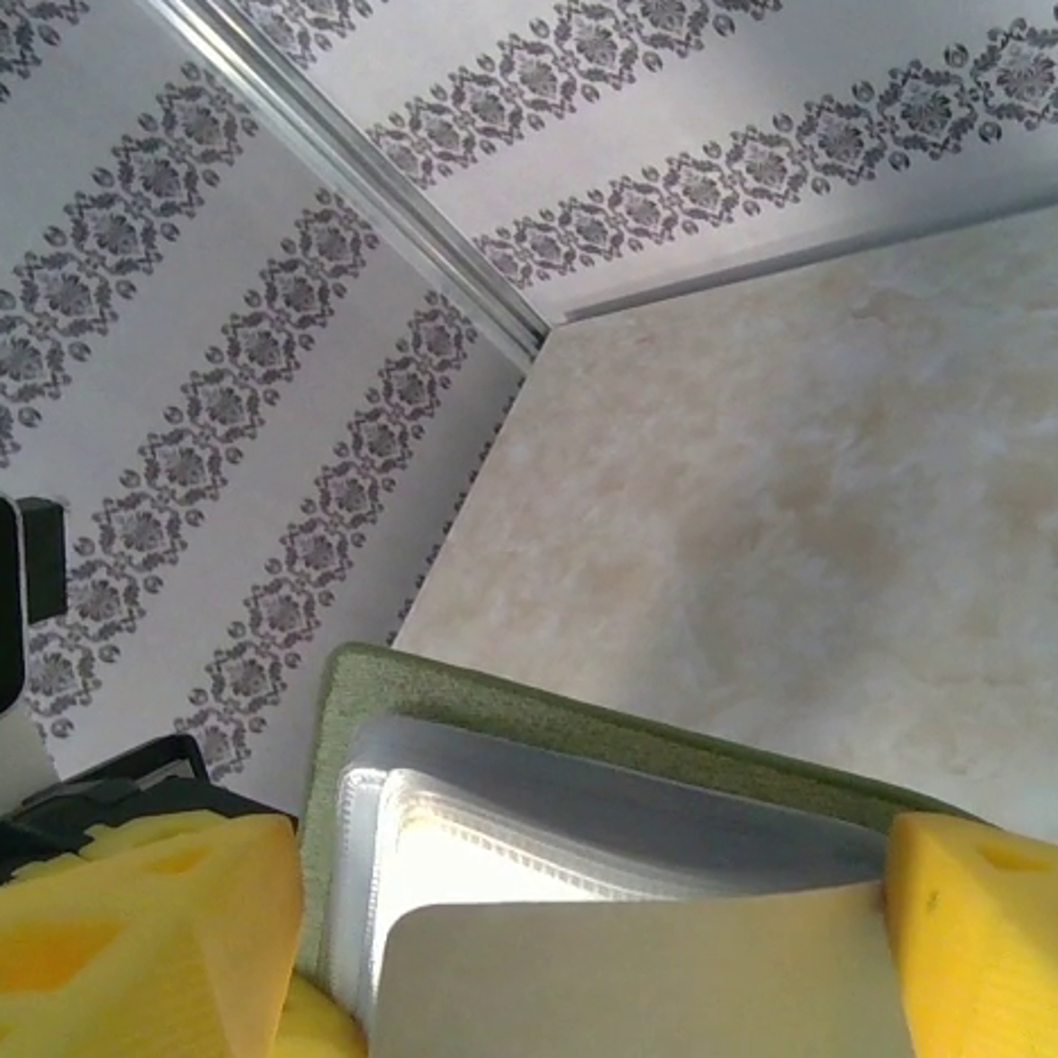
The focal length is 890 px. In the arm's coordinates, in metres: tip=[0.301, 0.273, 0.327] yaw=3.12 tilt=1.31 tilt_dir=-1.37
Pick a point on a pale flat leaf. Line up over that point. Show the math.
Pale flat leaf: at (631, 980)
Going straight down, the gripper lands at: (592, 861)
Gap right in the image ≈ 0.003 m
Gap up in the image ≈ -0.012 m
Image right, in the arm's axes = (cos(yaw), sin(yaw)) = (cos(3.12), sin(3.12)) = (-1.000, 0.022)
Image up, in the arm's axes = (-sin(yaw), cos(yaw)) = (-0.022, -1.000)
Move = gap right · image right + gap up · image up = 0.003 · (-1.000, 0.022) + (-0.012) · (-0.022, -1.000) = (-0.003, 0.012) m
Target = tip + move = (0.301, 0.273) + (-0.003, 0.012) = (0.298, 0.285) m
Distance to move = √((-0.003)² + 0.012²) = 0.012 m
Lined up before the move (within 0.02 m)? 0.012 < 0.02, so yes
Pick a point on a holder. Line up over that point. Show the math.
Holder: at (543, 720)
Going straight down, the gripper lands at: (592, 861)
Gap right in the image ≈ -0.003 m
Gap up in the image ≈ 0.016 m
Image right, in the arm's axes = (cos(yaw), sin(yaw)) = (cos(3.12), sin(3.12)) = (-1.000, 0.022)
Image up, in the arm's axes = (-sin(yaw), cos(yaw)) = (-0.022, -1.000)
Move = gap right · image right + gap up · image up = -0.003 · (-1.000, 0.022) + 0.016 · (-0.022, -1.000) = (0.003, -0.016) m
Target = tip + move = (0.301, 0.273) + (0.003, -0.016) = (0.304, 0.257) m
Distance to move = √(0.003² + (-0.016)²) = 0.016 m
Lined up before the move (within 0.02 m)? 0.016 < 0.02, so yes
